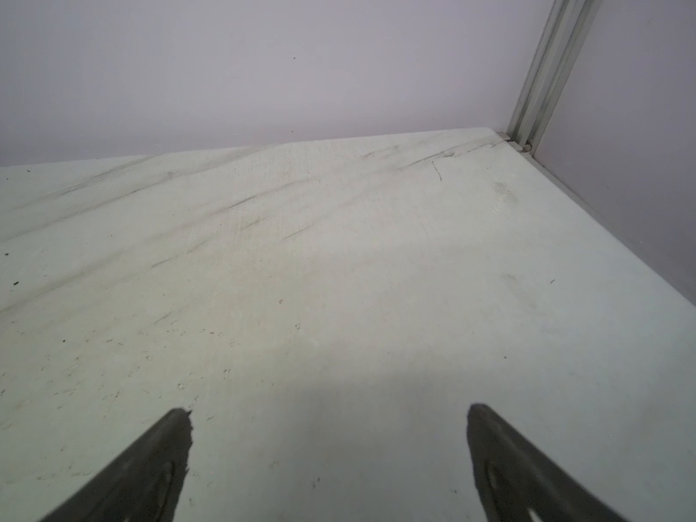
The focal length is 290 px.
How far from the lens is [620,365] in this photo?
0.181 meters

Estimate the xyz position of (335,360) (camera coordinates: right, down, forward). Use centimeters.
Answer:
(-0.8, 5.5, 17.4)

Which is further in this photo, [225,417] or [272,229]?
[272,229]

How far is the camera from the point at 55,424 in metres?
0.142

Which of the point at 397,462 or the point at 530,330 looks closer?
the point at 397,462

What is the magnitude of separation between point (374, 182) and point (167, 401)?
0.244m

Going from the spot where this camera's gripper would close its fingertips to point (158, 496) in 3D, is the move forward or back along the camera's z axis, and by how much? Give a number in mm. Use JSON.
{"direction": "back", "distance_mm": 18}

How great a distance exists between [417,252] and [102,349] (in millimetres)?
224

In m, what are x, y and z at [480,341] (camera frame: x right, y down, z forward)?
(0.080, 0.045, 0.187)

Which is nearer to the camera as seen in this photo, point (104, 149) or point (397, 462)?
point (397, 462)

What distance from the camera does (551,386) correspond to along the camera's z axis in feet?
0.559

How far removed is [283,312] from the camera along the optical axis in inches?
7.65

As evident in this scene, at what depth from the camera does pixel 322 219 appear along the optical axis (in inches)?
10.31

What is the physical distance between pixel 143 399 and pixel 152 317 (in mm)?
53

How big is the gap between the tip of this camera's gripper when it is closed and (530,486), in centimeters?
5.5

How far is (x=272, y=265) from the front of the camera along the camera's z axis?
0.222 metres

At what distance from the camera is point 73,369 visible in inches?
6.36

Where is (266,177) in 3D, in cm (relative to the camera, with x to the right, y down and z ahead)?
(-8.8, -8.3, 30.6)

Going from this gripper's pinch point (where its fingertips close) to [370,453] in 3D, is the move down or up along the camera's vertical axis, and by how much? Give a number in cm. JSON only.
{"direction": "down", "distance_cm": 3.7}

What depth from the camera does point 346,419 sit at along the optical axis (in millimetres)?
153

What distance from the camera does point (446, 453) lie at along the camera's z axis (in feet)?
0.480

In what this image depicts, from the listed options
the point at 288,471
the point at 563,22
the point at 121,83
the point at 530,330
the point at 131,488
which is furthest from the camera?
the point at 563,22

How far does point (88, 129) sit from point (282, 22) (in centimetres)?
25.8

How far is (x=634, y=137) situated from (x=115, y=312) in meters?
0.453

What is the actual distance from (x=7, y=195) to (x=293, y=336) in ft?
1.143

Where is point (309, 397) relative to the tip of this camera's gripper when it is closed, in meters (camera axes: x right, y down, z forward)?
(-0.014, 0.020, 0.063)

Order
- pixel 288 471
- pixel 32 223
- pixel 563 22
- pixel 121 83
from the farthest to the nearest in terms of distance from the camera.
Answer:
pixel 563 22 → pixel 121 83 → pixel 32 223 → pixel 288 471
